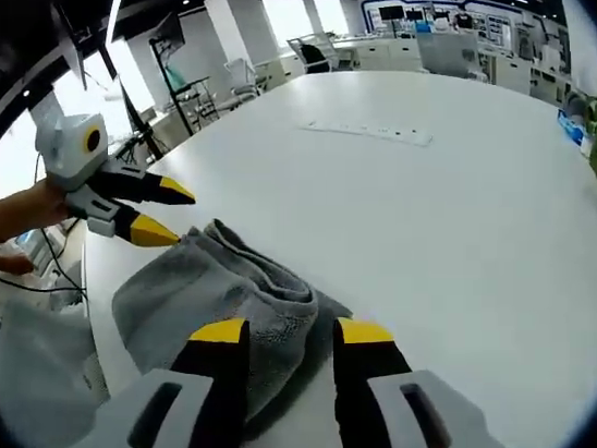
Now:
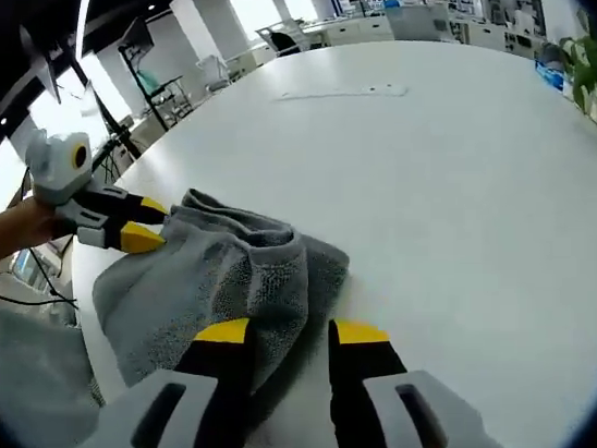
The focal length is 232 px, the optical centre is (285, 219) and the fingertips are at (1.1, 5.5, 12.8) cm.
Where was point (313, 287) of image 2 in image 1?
[317, 333]
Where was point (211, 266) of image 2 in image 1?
[231, 307]
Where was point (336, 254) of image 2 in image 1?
[343, 310]
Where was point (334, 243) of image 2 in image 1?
[342, 300]
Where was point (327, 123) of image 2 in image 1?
[349, 168]
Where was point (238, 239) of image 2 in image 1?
[260, 290]
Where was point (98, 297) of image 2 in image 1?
[118, 312]
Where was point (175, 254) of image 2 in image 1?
[194, 284]
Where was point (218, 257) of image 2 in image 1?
[238, 300]
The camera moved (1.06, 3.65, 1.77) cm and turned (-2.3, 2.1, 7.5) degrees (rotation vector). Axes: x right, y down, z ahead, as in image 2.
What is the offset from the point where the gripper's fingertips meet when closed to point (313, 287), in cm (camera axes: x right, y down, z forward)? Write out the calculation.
Match in image 1: (317, 333)
Lens distortion: too large to triangulate
Estimated depth: about 13.1 cm
Right of the camera: about 1.6 cm
Down from the camera: about 4.0 cm
From the fingertips = (right, down, depth) - fingertips = (1.6, 4.0, 13.1) - (1.1, 5.5, 12.8) = (0.5, -1.5, 0.3) cm
Is that point where the fingertips would close? maybe
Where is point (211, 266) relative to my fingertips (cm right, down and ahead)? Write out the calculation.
Match in image 1: (231, 307)
Lens distortion: too large to triangulate
Estimated depth: about 14.2 cm
Right of the camera: about -4.7 cm
Down from the camera: about 3.1 cm
From the fingertips = (right, down, depth) - fingertips = (-4.7, 3.1, 14.2) - (1.1, 5.5, 12.8) = (-5.8, -2.4, 1.4) cm
Is that point where the fingertips would close? no
